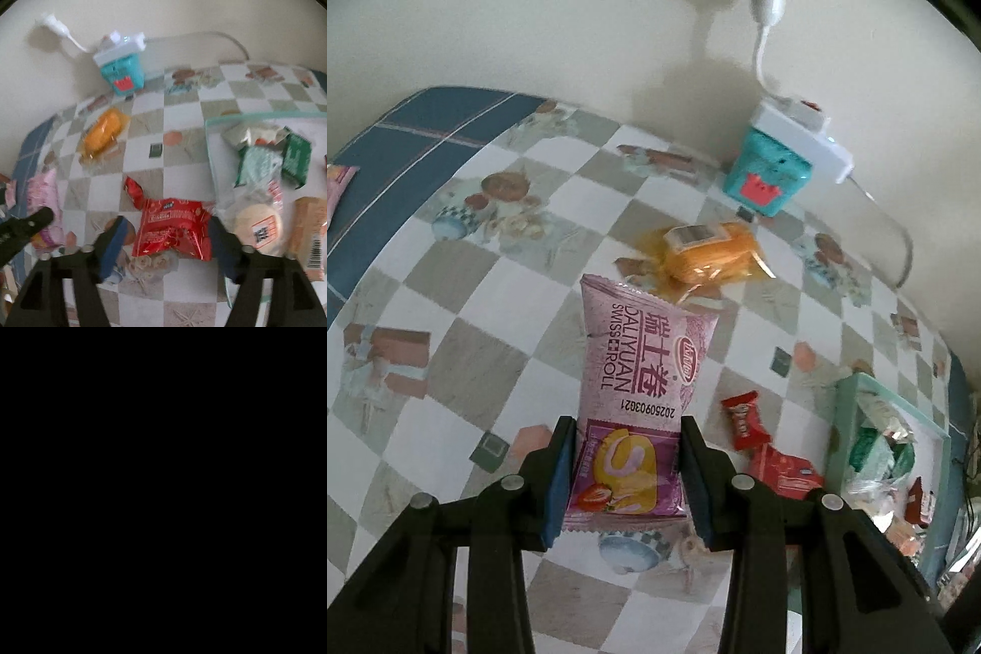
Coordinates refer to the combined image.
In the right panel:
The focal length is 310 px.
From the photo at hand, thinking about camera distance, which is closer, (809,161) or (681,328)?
(681,328)

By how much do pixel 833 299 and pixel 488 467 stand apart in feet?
1.232

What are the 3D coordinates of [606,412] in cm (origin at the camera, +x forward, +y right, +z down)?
(10.1, -1.6, 2.9)

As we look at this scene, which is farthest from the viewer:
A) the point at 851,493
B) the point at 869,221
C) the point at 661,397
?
the point at 869,221

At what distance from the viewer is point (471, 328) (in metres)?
0.194

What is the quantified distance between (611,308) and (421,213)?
0.246m

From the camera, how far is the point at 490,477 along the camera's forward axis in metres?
0.160

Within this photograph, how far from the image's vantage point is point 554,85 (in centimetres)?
32.0

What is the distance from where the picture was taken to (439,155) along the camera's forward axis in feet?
0.822

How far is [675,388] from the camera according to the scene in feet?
0.363

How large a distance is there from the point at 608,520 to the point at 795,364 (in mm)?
229

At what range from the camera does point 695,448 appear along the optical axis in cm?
9.4

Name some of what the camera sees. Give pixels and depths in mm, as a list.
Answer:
- pink Swiss roll packet [637,383]: 107 mm

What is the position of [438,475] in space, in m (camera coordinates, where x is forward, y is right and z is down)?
(0.148, -0.139, 0.097)

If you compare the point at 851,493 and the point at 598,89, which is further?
the point at 598,89

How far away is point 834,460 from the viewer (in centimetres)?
22.5

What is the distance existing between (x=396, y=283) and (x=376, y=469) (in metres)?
0.150

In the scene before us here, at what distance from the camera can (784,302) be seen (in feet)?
0.953
